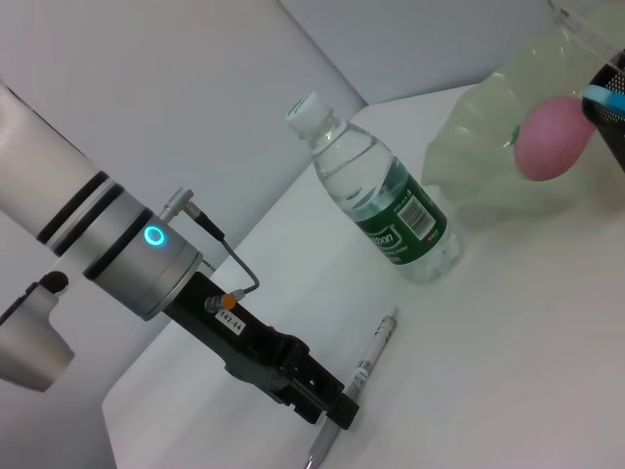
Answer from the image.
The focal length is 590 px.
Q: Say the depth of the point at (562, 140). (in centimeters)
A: It's about 41.6 centimeters away.
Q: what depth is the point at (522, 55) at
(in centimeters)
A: I'd estimate 53.2 centimeters.
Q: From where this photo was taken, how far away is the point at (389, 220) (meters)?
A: The depth is 0.451 meters.
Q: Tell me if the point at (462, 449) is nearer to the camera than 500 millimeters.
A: Yes
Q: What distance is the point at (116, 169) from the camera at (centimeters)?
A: Estimated at 82.6 centimeters.
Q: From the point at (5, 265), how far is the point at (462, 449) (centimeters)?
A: They're about 65.4 centimeters apart.
